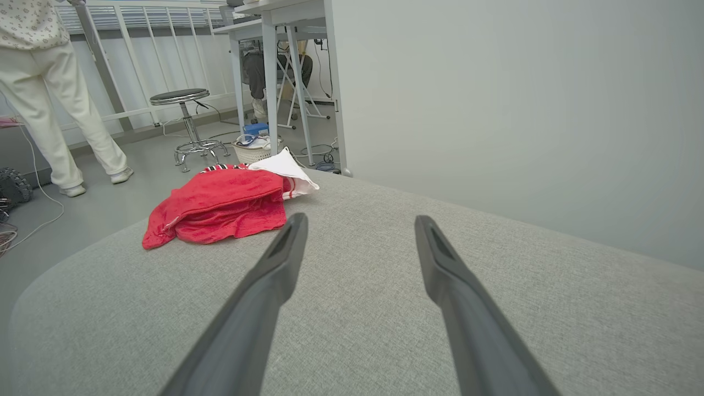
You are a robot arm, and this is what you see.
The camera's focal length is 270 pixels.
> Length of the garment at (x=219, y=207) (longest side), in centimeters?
19.9
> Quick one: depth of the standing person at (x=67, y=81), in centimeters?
138.2
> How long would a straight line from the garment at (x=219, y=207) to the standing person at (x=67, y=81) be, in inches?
71.2
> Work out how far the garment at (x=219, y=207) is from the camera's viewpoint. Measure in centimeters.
37.2
